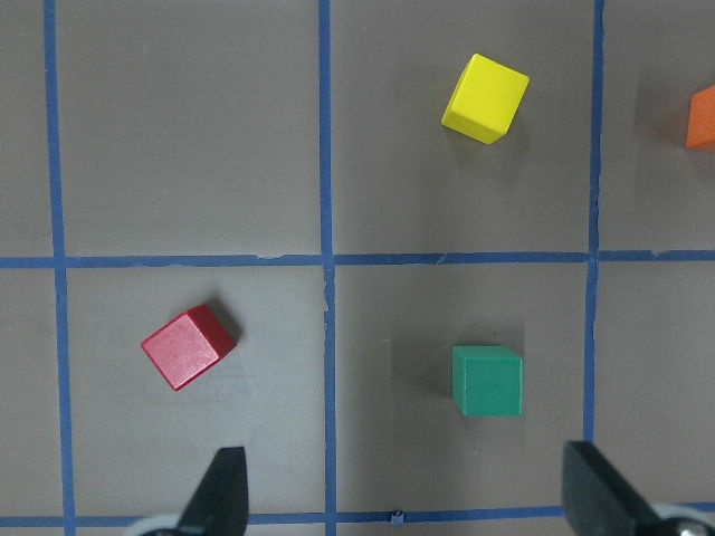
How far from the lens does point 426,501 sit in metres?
0.484

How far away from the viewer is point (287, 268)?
1.545 feet

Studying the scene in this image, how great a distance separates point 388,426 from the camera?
1.574 feet

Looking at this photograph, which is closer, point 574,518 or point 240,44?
point 574,518

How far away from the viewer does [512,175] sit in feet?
1.541

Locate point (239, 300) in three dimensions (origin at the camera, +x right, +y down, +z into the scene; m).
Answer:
(-0.110, 0.028, 0.472)

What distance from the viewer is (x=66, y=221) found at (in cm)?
46.5

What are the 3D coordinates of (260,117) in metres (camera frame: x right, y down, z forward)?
(-0.089, -0.136, 0.463)

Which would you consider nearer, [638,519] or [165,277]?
[638,519]

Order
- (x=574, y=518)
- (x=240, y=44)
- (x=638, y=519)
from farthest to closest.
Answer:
1. (x=240, y=44)
2. (x=574, y=518)
3. (x=638, y=519)

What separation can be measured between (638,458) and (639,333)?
0.119 meters

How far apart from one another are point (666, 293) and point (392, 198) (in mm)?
268

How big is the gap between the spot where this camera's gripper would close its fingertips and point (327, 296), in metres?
0.317

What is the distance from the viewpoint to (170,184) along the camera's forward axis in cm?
46.5

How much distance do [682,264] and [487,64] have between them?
259 millimetres

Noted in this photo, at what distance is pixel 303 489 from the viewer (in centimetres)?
48.2

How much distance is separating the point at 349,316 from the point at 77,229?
0.256 m

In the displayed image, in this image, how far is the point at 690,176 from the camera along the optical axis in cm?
47.3

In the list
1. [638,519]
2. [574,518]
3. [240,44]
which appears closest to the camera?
[638,519]

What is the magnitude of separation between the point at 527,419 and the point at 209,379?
29.7 centimetres

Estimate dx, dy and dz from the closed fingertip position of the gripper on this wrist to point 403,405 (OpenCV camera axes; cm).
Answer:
(2.8, 6.8, 31.9)

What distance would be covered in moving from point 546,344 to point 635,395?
97 mm

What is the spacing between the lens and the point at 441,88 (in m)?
0.464

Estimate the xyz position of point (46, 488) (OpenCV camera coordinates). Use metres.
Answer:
(-0.291, 0.202, 0.477)

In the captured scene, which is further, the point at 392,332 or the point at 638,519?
the point at 392,332

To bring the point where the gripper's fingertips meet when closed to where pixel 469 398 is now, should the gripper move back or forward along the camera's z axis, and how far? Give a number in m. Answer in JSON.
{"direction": "forward", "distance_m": 0.268}

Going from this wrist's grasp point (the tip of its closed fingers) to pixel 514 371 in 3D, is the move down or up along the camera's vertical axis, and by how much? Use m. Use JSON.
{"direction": "down", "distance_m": 0.026}
